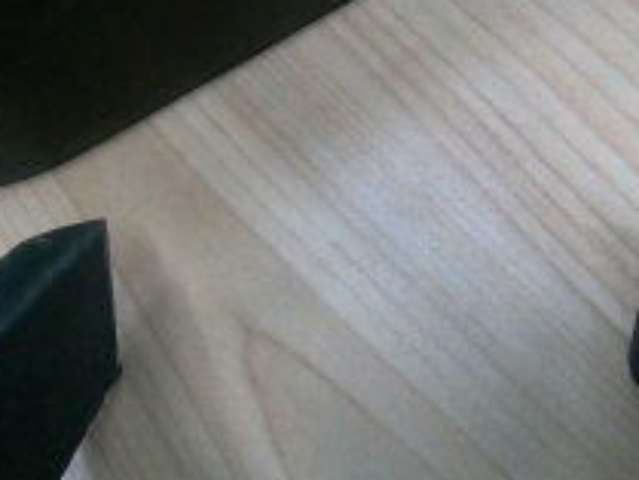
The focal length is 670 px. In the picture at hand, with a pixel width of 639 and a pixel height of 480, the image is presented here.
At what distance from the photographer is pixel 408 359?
3.99 inches

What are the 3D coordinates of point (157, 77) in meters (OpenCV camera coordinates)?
(-0.028, -0.028, 0.113)

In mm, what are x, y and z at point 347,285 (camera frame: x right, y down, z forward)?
(4, 7, 107)

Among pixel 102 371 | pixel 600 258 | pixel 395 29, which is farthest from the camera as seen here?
pixel 395 29

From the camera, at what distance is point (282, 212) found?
0.113 metres

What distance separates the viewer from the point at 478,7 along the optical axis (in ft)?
0.442

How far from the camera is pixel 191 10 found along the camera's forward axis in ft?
0.348

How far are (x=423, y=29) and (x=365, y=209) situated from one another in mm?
43

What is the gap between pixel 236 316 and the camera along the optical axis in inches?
4.10

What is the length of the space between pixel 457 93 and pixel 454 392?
0.186 ft

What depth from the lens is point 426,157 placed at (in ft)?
0.387

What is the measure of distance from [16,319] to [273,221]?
2.07 inches

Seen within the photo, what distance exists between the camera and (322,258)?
109 millimetres

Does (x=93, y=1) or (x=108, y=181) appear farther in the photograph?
(x=108, y=181)

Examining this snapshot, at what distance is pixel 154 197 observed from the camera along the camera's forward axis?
0.373 ft

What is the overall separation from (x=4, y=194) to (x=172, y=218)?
0.030 metres

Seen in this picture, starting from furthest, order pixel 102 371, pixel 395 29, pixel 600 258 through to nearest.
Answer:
pixel 395 29, pixel 600 258, pixel 102 371

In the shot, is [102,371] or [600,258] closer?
[102,371]

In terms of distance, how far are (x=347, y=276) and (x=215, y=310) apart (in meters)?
0.022

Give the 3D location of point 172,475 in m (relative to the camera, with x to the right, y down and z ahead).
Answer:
(-0.021, 0.033, 0.093)

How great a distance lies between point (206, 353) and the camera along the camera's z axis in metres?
0.101

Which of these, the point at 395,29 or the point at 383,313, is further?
the point at 395,29
